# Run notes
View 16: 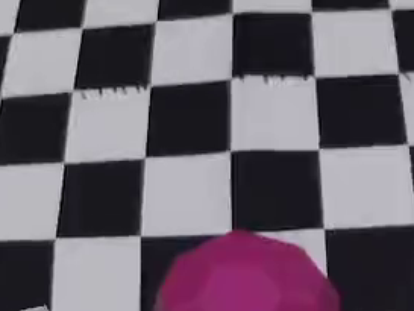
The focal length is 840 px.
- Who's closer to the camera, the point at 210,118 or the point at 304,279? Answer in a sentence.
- The point at 210,118 and the point at 304,279 differ in depth, and the closer of them is the point at 304,279.
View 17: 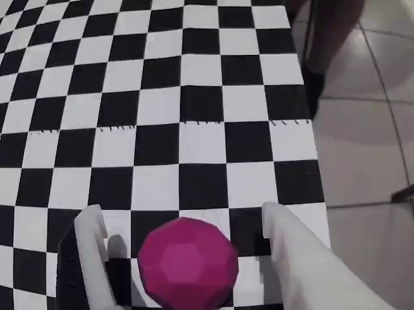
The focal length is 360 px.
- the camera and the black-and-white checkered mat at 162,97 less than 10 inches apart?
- Yes.
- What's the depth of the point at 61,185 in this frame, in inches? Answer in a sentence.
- The point at 61,185 appears at a camera distance of 5.5 inches.
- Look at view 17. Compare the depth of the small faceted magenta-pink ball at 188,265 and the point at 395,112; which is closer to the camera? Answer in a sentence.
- Out of the small faceted magenta-pink ball at 188,265 and the point at 395,112, closest to the camera is the small faceted magenta-pink ball at 188,265.
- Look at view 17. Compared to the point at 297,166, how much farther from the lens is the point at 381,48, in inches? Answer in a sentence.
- The additional distance from the camera to the point at 381,48, beyond the point at 297,166, is 34.4 inches.
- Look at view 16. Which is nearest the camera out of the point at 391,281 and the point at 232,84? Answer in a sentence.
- Between the point at 391,281 and the point at 232,84, the one that comes first in depth is the point at 391,281.
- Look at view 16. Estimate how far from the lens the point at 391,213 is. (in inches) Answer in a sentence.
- The camera sees the point at 391,213 at a depth of 6.9 inches.
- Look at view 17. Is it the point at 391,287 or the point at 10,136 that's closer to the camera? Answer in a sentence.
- In the comparison between the point at 391,287 and the point at 10,136, the closer to the camera is the point at 10,136.
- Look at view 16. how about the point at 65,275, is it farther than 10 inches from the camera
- No.
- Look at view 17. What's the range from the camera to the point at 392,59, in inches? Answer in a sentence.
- From the lens, the point at 392,59 is about 39.6 inches away.
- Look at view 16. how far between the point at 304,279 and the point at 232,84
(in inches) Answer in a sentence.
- The distance separating the point at 304,279 and the point at 232,84 is roughly 2.7 inches.
